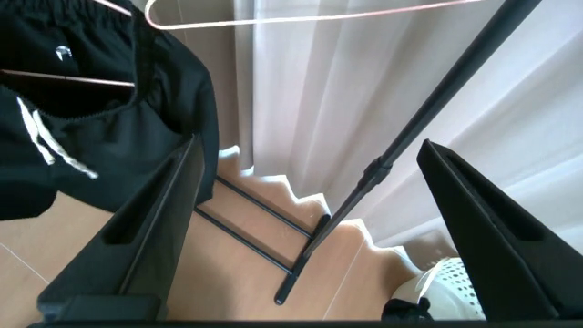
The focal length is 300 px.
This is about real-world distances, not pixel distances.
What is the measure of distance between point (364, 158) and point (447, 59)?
0.399 m

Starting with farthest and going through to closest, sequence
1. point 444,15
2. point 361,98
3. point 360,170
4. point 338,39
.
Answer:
point 360,170 → point 361,98 → point 338,39 → point 444,15

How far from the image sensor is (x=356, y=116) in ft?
2.602

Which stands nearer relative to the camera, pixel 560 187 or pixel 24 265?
pixel 560 187

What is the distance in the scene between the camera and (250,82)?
2.734 feet

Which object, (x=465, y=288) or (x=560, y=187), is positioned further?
(x=465, y=288)

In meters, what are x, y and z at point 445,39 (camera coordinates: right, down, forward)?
(0.243, -0.197, 0.456)

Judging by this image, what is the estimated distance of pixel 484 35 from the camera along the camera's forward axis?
0.237 meters

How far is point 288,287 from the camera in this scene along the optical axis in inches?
44.57

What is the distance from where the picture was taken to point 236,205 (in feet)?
4.214

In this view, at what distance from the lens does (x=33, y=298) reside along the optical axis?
103.6 cm

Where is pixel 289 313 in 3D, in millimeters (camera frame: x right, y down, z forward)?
(-4, 562, 1113)

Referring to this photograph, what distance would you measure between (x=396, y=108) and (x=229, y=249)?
0.874 meters

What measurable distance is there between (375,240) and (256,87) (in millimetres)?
805

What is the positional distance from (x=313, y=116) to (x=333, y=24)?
278 millimetres

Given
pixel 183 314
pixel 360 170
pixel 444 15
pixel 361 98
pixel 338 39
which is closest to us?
pixel 444 15

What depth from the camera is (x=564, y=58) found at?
1.371 feet

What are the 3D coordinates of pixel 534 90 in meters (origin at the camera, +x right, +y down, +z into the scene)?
(0.396, -0.122, 0.471)

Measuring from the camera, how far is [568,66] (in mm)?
418

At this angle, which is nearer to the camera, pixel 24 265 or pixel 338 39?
pixel 338 39

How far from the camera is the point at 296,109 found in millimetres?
911

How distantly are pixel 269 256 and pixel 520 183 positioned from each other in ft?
2.910

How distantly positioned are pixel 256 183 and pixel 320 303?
56.7 centimetres
